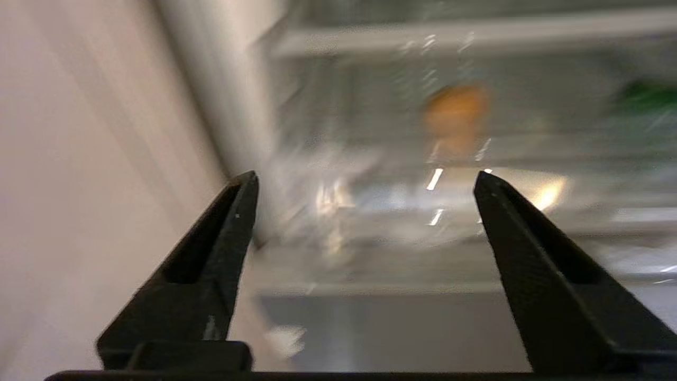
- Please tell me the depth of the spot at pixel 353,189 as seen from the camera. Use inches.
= 14.5
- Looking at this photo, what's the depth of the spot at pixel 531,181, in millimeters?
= 363
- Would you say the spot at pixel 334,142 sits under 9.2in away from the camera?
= nope
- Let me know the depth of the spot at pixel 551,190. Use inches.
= 14.2
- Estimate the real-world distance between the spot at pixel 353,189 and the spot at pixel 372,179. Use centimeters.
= 2.3
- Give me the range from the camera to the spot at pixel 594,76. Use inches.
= 13.4
